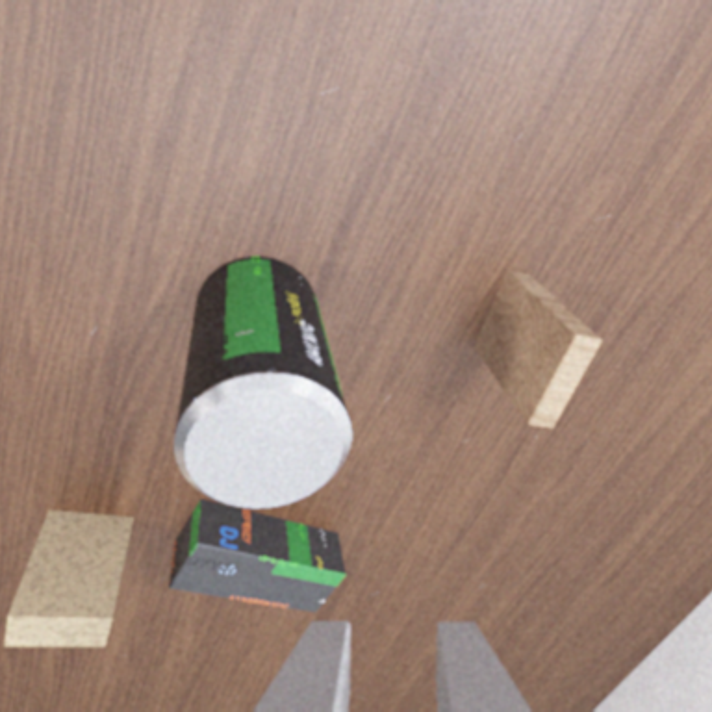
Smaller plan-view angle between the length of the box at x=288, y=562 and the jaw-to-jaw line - 34 deg
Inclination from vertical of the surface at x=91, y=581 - 0 deg
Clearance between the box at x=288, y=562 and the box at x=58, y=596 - 3.0 centimetres
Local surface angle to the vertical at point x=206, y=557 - 89 deg
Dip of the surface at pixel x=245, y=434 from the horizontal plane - 0 deg
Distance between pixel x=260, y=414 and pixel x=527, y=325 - 16.7 centimetres
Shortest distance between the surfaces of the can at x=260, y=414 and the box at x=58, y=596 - 14.3 centimetres
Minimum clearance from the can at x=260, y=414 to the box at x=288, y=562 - 11.5 centimetres
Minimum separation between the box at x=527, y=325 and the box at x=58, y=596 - 25.4 centimetres
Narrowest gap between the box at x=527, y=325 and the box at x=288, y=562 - 18.2 centimetres
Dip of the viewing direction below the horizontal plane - 57 deg
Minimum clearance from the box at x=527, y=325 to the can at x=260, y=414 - 10.6 centimetres
